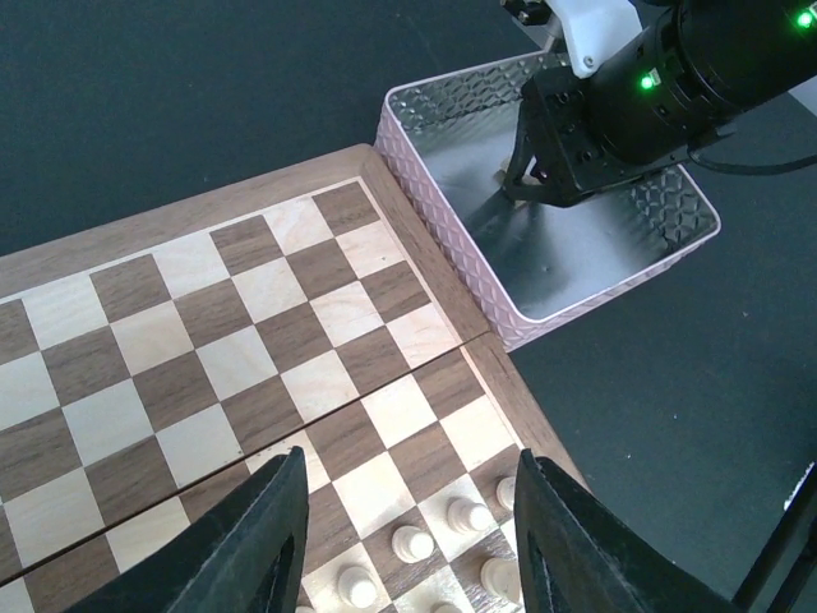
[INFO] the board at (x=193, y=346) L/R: left
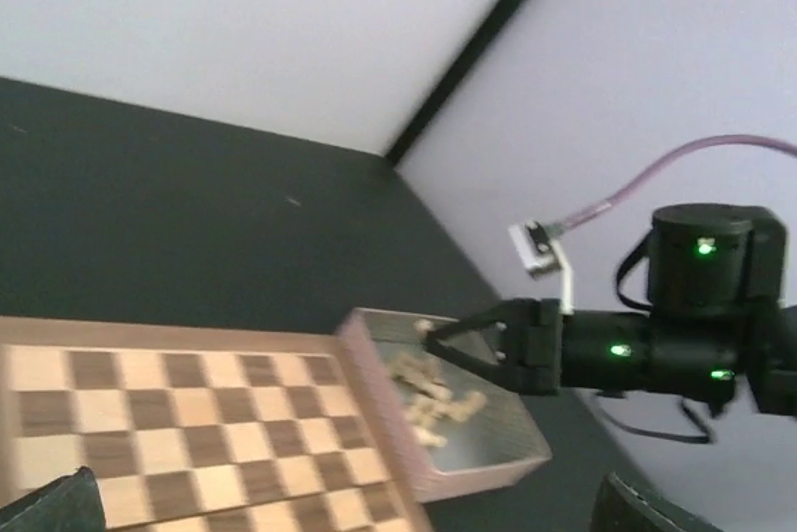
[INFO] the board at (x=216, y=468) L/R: left
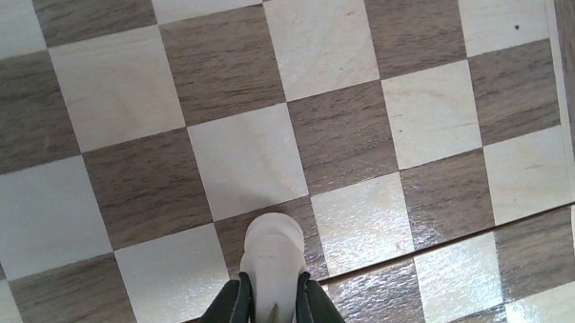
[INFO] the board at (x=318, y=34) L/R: right
